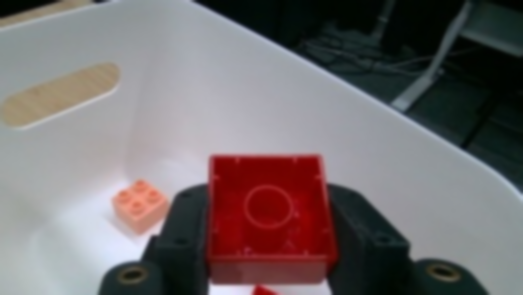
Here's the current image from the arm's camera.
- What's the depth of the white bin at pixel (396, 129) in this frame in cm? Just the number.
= 17.6
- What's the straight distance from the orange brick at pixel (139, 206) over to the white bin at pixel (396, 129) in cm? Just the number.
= 18.5
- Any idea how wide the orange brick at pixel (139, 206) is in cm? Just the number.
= 3.7
